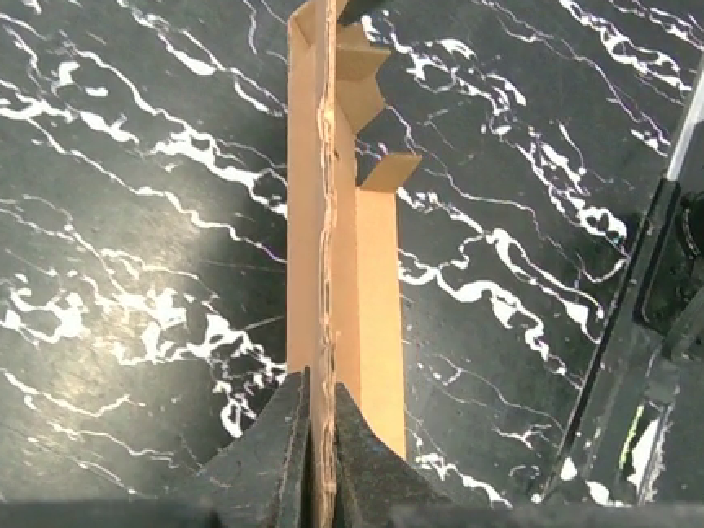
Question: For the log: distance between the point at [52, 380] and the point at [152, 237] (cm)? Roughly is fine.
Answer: Somewhere around 10 cm.

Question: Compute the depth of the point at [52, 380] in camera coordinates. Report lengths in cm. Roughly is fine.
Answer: Roughly 34 cm from the viewpoint.

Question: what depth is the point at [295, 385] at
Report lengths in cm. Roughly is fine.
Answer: Close to 14 cm.

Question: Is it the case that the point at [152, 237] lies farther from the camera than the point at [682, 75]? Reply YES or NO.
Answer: NO.

